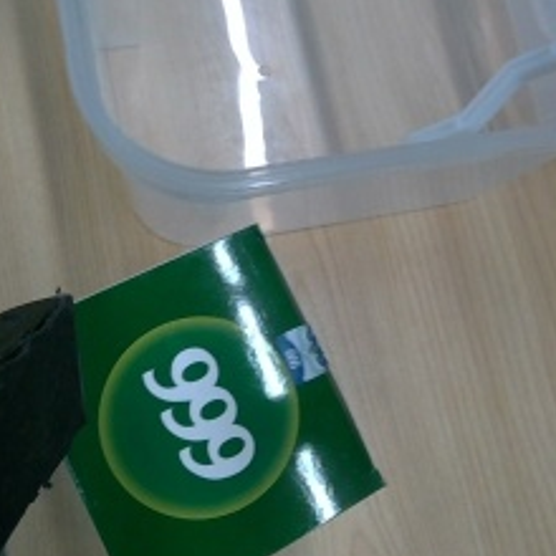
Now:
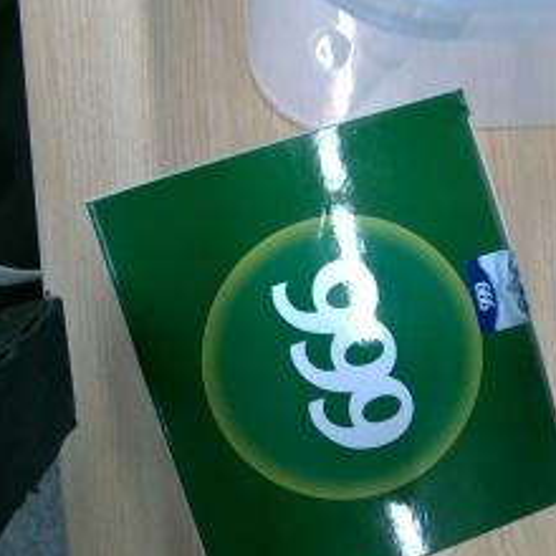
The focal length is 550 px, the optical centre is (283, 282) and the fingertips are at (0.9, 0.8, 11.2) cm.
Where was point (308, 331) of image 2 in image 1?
[171, 401]
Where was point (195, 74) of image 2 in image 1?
[89, 214]
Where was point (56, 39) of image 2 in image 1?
out of view
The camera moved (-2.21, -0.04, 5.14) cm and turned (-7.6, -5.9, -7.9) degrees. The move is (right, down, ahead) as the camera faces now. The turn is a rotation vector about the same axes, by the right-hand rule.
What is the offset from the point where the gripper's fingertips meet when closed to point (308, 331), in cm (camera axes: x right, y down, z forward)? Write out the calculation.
Same point in image 1: (171, 401)
Lens distortion: small
Without the rotation = (171, 401) rotated by (7.6, 5.9, 7.9) degrees = (221, 313)
Parallax in x = 221 - 308 = -87 px
Pixels from centre = 221 - 283 = -62 px
Depth = (focal length * move right - pixels from centre * move ahead) / parallax = (550 * (-2.21) - (-62) * 5.14) / (-87) = (-1215.5 - (-318.68)) / (-87) = -896.82 / (-87) = 10.3 cm
Right of the camera = (x - centre x) * depth / focal length = (308 - 283) * 10.3 / 550 = 0.5 cm
Down from the camera = (y - centre y) * depth / focal length = (331 - 282) * 10.3 / 550 = 0.9 cm
From the fingertips = (right, down, depth) - fingertips = (0.5, 0.9, 10.3) - (0.9, 0.8, 11.2) = (-0.4, 0.1, -0.9) cm
Between the fingers? yes
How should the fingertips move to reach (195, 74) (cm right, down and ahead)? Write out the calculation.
Same point in image 1: (89, 214)
Lens distortion: small
Without the rotation = (89, 214) rotated by (7.6, 5.9, 7.9) degrees = (162, 119)
Parallax in y = 119 - 74 = 45 px
Pixels from centre = 119 - 282 = -163 px
Depth = (focal length * move down - pixels from centre * move ahead) / parallax = (550 * (-0.04) - (-163) * 5.14) / 45 = (-22 - (-837.82)) / 45 = 815.82 / 45 = 18.1 cm
Right of the camera = (x - centre x) * depth / focal length = (195 - 283) * 18.1 / 550 = -2.9 cm
Down from the camera = (y - centre y) * depth / focal length = (74 - 282) * 18.1 / 550 = -6.8 cm
From the fingertips = (right, down, depth) - fingertips = (-2.9, -6.8, 18.1) - (0.9, 0.8, 11.2) = (-3.8, -7.6, 6.9) cm
Between the fingers? no
